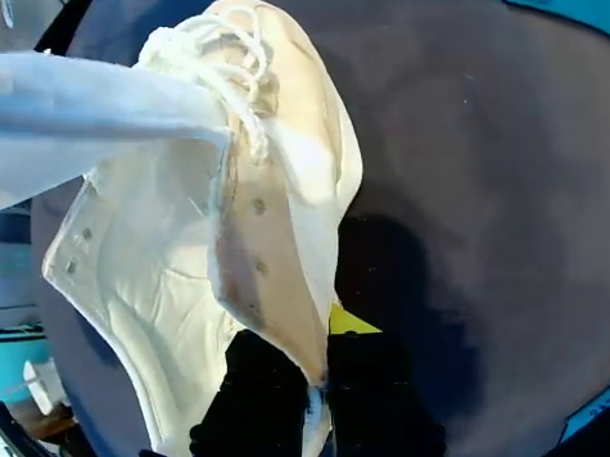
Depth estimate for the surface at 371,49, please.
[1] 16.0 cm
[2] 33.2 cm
[1]
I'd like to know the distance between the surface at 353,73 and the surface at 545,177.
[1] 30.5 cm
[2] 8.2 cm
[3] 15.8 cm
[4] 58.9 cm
[3]
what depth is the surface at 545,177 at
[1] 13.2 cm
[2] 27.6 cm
[1]
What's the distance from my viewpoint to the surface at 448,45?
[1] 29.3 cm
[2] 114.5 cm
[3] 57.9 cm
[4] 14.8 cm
[4]
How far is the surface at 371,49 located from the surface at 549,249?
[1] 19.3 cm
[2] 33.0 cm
[1]
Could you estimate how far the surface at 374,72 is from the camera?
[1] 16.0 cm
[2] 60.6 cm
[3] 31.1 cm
[1]
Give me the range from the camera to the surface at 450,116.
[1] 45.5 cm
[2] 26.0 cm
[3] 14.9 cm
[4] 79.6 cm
[3]
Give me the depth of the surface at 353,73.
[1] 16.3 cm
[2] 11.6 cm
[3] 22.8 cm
[1]
